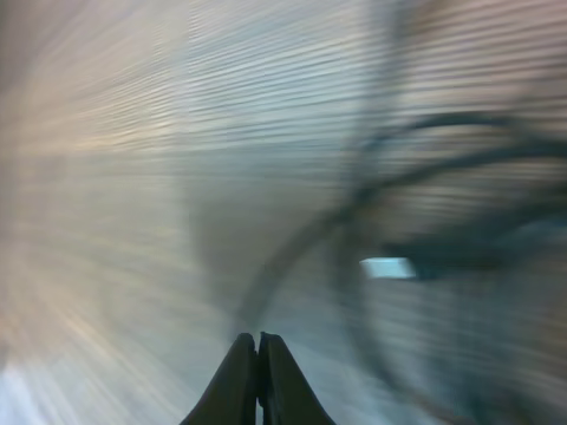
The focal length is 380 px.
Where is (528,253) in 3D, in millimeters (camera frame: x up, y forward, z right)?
(-10, 102, 63)

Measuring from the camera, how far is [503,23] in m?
0.109

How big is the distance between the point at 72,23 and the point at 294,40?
11.85 inches

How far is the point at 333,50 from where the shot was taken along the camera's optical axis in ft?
0.481

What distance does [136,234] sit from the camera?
9.42 inches

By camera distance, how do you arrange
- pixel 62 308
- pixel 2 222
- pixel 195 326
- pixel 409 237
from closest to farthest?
pixel 409 237 < pixel 195 326 < pixel 62 308 < pixel 2 222

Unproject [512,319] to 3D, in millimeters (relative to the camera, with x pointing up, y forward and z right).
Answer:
(-28, 103, 60)

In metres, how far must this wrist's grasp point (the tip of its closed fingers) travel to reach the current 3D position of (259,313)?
0.070

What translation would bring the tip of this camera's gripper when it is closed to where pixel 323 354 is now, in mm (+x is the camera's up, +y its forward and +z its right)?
(-17, 46, 20)

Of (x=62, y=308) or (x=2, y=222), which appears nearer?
(x=62, y=308)

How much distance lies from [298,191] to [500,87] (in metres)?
0.075

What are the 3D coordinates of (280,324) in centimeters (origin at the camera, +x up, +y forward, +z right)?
(-4.5, 15.5, -0.1)

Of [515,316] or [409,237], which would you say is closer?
[515,316]

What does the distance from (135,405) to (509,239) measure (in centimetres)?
22.4

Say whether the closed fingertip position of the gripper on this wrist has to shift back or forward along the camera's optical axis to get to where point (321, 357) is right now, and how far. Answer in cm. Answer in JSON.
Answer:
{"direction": "forward", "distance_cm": 4.7}

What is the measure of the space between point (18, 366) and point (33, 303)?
3.30 inches

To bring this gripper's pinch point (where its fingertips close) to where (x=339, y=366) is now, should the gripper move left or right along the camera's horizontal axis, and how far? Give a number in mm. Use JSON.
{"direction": "right", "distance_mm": 25}

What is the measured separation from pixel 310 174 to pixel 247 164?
0.120 feet

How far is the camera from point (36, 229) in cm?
38.6

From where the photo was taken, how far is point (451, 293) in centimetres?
11.4

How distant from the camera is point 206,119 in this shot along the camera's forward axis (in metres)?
0.198

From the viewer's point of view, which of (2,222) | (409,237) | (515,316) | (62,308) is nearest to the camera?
(515,316)

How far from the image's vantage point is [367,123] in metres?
0.135

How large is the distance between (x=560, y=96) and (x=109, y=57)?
293mm

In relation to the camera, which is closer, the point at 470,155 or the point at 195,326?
the point at 470,155

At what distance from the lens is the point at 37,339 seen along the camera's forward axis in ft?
1.184

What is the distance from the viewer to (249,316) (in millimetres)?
168
